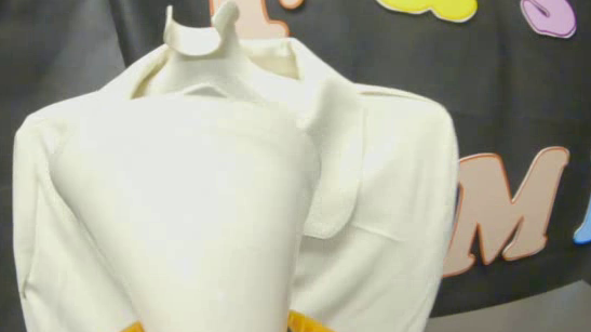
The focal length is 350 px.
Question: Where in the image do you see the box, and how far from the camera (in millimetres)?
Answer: not found

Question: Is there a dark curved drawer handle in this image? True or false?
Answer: false

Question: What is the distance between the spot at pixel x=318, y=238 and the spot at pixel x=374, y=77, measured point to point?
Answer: 469 mm

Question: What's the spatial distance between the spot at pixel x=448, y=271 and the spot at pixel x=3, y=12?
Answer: 1030 mm

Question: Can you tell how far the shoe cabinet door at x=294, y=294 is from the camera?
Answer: shoe cabinet door not visible

